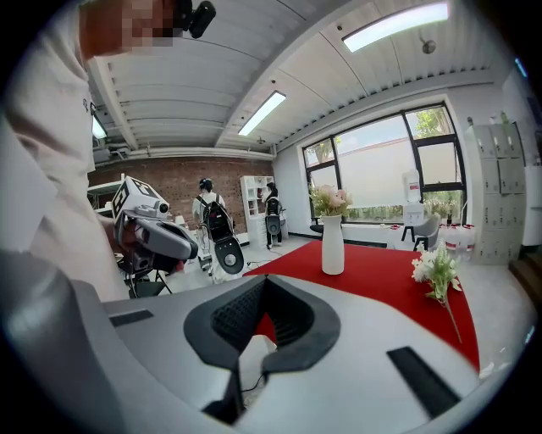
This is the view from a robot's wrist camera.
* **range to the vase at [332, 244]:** 0.45 m
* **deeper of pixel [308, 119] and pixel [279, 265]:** pixel [308, 119]
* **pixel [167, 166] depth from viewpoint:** 2.57 m
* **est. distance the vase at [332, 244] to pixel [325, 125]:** 3.17 m
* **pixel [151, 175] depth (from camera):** 2.34 m
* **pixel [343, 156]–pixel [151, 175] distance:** 4.64 m
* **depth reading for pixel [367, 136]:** 2.19 m
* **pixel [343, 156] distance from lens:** 2.74 m
